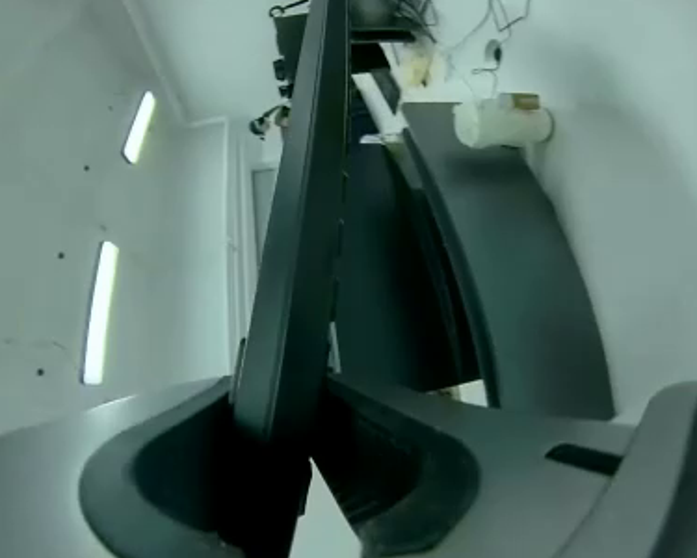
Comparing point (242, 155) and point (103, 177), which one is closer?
point (103, 177)

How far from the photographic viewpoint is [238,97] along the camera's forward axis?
3486mm

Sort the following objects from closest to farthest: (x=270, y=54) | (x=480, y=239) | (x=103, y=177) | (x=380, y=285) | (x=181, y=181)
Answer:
(x=480, y=239), (x=380, y=285), (x=103, y=177), (x=270, y=54), (x=181, y=181)

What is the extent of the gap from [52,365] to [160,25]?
161.24 inches

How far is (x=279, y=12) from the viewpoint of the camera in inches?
89.65

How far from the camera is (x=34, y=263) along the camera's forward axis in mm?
1470

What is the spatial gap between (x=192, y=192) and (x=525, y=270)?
13.223 ft

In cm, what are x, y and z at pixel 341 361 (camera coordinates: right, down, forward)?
(-1.0, 14.6, 50.2)

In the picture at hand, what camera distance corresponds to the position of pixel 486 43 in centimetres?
54.2

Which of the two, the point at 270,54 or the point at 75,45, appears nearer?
the point at 75,45

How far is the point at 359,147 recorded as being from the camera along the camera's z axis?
701 mm

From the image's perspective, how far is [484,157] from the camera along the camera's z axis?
0.538 meters

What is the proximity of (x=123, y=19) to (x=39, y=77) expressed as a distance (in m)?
1.430

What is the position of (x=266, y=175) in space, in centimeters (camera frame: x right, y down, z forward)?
(-119.3, -156.9, 393.4)

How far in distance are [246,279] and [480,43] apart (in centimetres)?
328.5

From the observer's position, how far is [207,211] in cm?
338.9

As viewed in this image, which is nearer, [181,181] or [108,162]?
[108,162]

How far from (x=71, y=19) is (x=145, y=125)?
5.646ft

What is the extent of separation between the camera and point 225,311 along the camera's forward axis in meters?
3.063

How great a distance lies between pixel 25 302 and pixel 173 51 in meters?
3.551

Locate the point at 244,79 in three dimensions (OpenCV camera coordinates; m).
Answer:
(-1.346, -2.865, 3.202)

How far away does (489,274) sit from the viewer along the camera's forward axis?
452 millimetres

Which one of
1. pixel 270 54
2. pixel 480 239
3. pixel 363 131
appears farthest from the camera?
pixel 270 54
